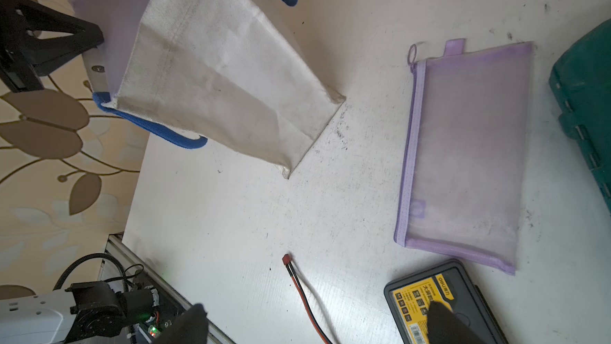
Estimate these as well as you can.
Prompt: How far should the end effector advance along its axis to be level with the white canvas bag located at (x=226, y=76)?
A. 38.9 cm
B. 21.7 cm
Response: B

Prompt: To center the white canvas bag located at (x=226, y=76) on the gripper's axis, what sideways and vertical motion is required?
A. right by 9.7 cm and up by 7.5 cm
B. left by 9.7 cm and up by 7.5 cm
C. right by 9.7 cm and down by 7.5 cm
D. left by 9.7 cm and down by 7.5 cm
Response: B

